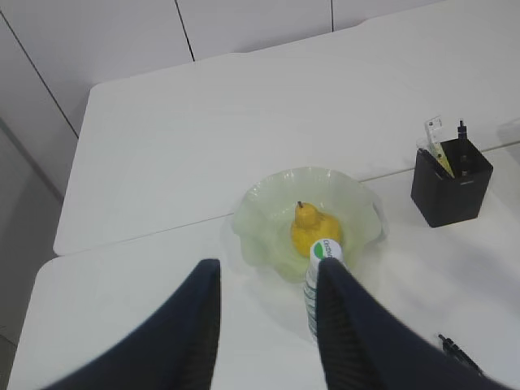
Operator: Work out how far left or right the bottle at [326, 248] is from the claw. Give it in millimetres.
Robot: right by 61
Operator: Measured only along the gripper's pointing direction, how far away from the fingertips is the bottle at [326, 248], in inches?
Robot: 9.6
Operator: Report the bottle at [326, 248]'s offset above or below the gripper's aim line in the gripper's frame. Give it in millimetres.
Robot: down by 130
